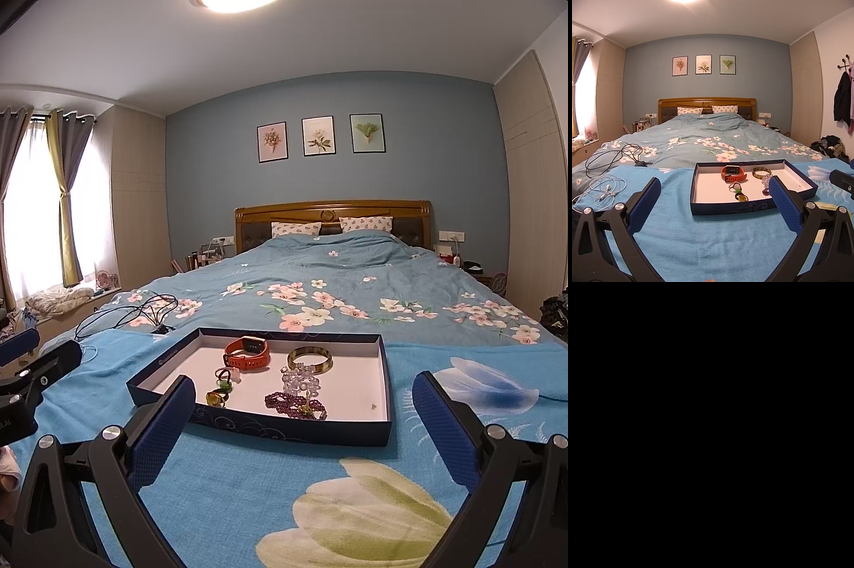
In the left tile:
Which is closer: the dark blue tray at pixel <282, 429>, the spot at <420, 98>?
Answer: The dark blue tray at pixel <282, 429>.
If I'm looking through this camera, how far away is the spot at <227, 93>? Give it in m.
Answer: 2.35 meters.
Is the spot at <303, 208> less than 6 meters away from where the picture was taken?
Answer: Yes.
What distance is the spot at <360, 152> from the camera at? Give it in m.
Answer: 2.14 meters.
